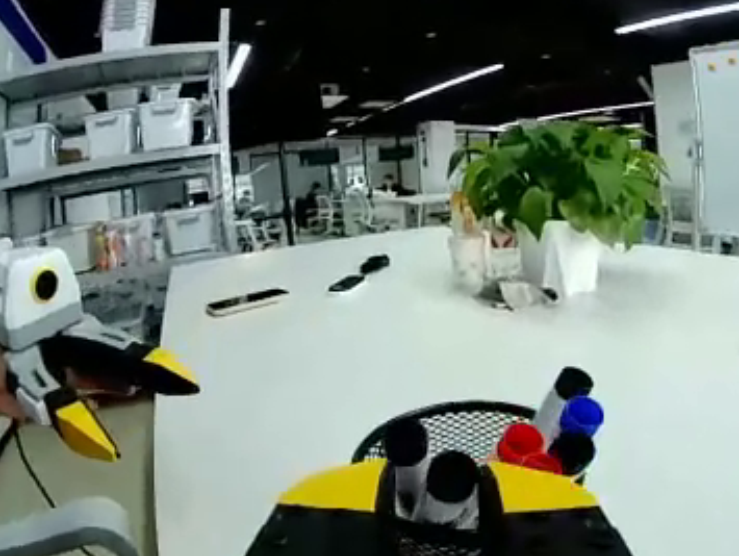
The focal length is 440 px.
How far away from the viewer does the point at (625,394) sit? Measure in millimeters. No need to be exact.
347 mm

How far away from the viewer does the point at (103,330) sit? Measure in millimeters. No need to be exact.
311 mm

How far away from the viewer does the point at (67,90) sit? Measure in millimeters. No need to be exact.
2141 mm

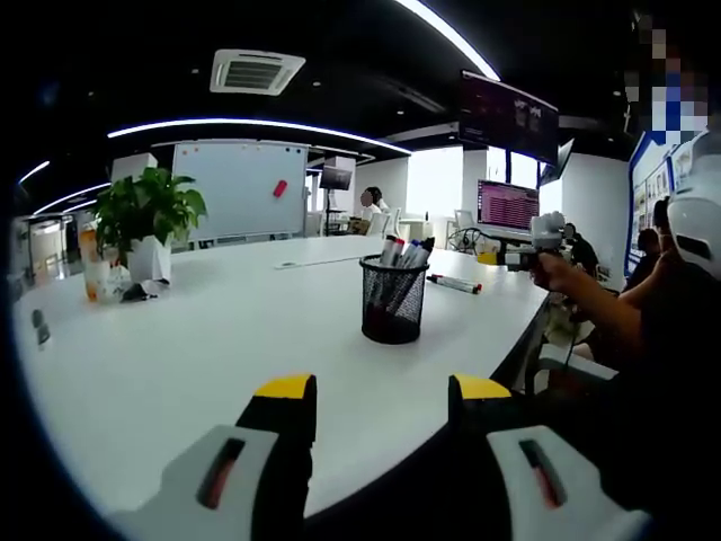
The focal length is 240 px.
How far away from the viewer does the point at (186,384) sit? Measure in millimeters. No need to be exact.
169 mm

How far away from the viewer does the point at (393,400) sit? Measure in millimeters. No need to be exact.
198 mm

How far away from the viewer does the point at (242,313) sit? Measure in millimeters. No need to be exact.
344 mm

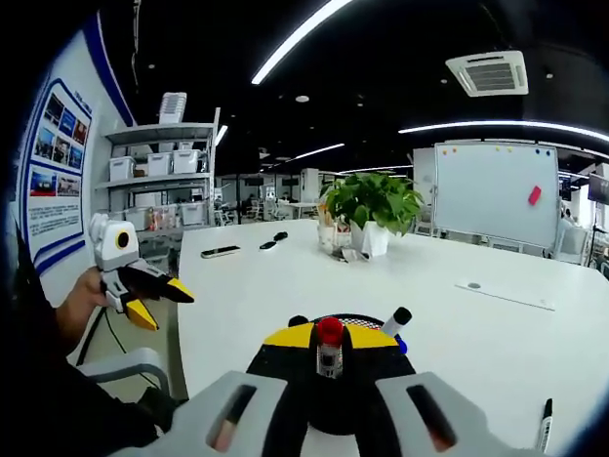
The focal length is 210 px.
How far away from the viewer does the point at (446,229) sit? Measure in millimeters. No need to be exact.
1132 mm

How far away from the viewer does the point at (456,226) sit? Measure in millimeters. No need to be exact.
1069 mm

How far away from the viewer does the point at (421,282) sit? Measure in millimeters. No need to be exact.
452 mm

